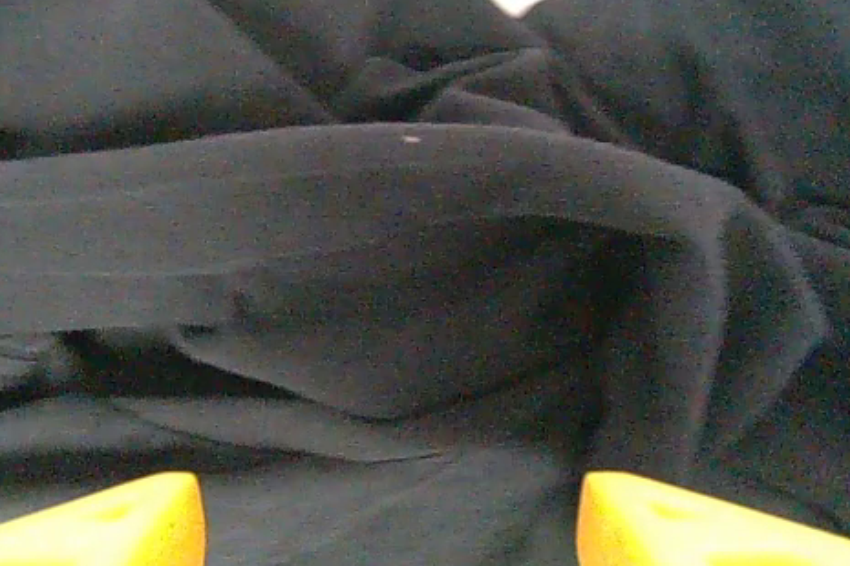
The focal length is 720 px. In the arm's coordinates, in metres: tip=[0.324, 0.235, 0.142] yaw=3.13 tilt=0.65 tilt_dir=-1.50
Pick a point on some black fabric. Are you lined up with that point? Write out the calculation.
Black fabric: pixel (191, 179)
Where the gripper would land if it went straight down: (412, 447)
Offset right in the picture: about -0.045 m
Offset up in the picture: about 0.057 m
Picture right, in the arm's axes = (cos(yaw), sin(yaw)) = (cos(3.13), sin(3.13)) = (-1.000, 0.012)
Picture up, in the arm's axes = (-sin(yaw), cos(yaw)) = (-0.012, -1.000)
Move = offset right * picture right + offset up * picture up = -0.045 * (-1.000, 0.012) + 0.057 * (-0.012, -1.000) = (0.044, -0.058) m
Target = tip + move = (0.324, 0.235) + (0.044, -0.058) = (0.368, 0.177) m
Length of the move = sqrt(0.044^2 + (-0.058)^2) = 0.073 m
Lined up (within 0.02 m)? 0.073 >= 0.02, so no
